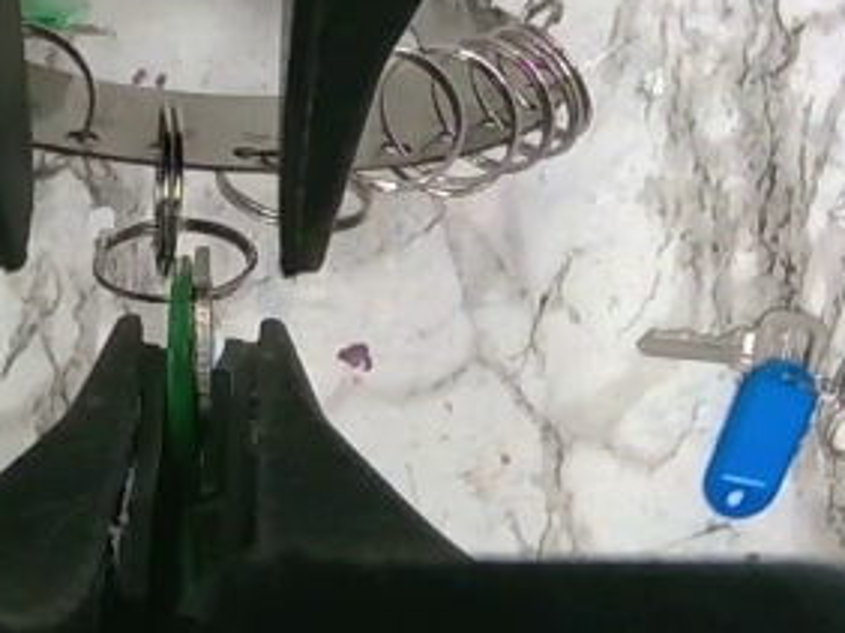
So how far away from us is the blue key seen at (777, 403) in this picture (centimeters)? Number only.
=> 32.5
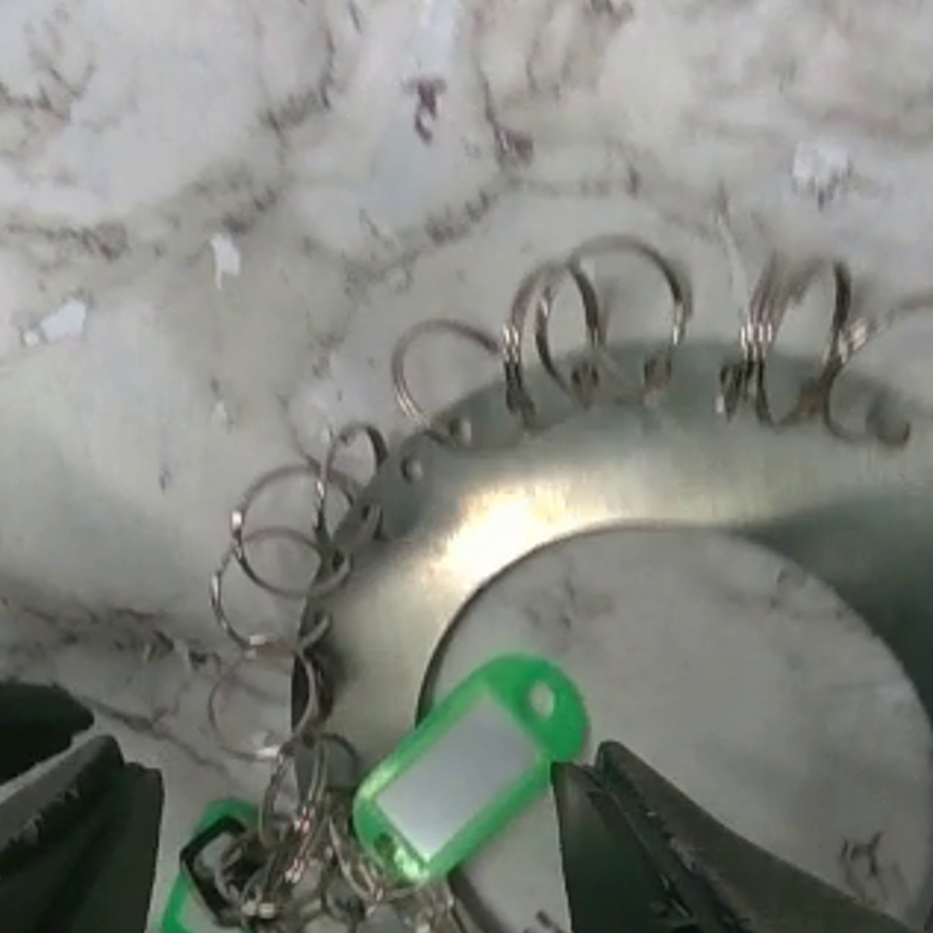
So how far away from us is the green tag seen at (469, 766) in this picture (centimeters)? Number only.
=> 20.1
